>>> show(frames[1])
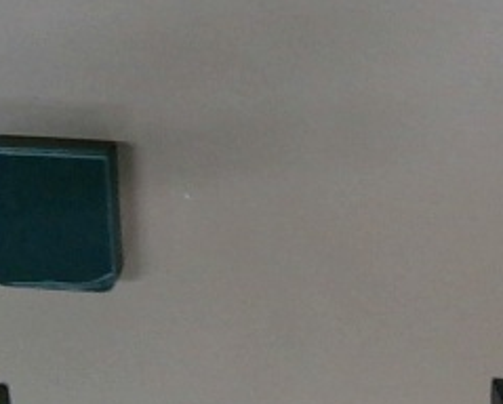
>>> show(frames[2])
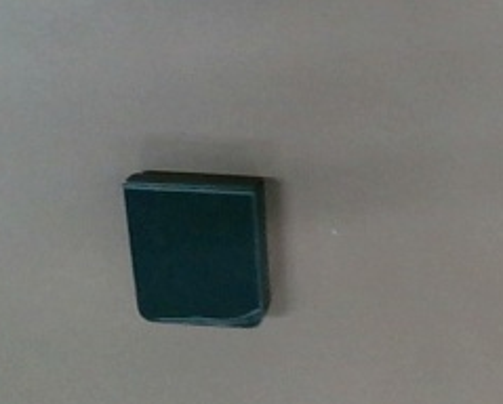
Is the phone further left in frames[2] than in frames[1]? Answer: no
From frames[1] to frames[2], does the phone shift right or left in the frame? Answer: right
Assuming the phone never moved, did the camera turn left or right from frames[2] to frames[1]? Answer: right
